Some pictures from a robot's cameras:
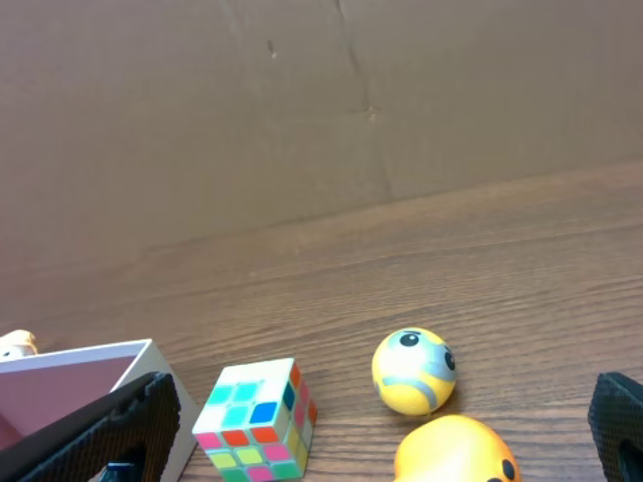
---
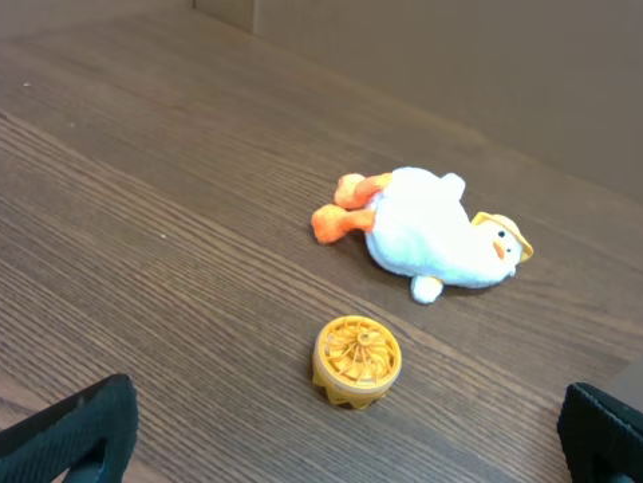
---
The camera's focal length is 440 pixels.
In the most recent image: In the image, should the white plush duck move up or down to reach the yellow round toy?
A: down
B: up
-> A
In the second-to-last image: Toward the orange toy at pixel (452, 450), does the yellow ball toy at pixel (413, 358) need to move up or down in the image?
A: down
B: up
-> A
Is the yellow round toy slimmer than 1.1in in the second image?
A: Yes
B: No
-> B
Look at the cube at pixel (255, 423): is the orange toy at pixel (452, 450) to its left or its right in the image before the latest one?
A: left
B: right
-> B
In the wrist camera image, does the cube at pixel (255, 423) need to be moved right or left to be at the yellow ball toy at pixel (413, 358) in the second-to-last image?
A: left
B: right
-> B
